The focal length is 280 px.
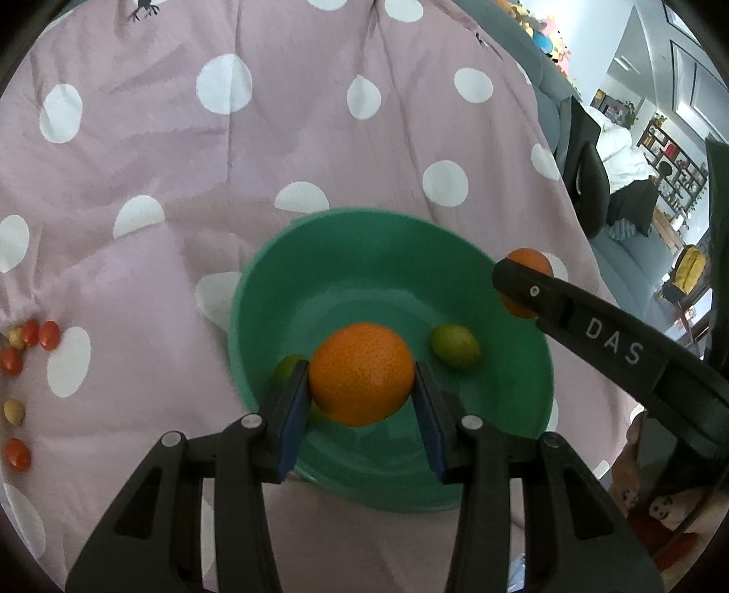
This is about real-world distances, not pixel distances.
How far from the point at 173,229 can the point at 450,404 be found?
26.3 centimetres

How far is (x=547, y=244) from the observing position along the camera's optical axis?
0.331 meters

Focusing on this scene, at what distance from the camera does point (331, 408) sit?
9.9 cm

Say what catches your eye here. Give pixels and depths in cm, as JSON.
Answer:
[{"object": "green bowl", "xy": [282, 273], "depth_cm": 18.1}]

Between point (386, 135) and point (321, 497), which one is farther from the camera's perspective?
point (386, 135)

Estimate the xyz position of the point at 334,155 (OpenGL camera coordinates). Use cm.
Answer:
(-4.1, 18.9, -33.4)

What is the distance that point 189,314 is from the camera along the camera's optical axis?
17.2 cm

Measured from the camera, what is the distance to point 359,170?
13.61 inches

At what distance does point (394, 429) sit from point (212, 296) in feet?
0.543

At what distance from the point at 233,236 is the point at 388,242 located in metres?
0.142

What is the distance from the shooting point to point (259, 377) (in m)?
0.146

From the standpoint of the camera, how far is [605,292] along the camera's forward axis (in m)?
0.289

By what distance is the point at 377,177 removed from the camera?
0.350 m

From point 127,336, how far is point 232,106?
25.2 cm

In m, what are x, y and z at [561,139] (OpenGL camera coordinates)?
(0.583, 0.472, -0.575)

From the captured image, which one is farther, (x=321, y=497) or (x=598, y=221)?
(x=598, y=221)

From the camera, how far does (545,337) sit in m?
0.168

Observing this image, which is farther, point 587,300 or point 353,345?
point 353,345
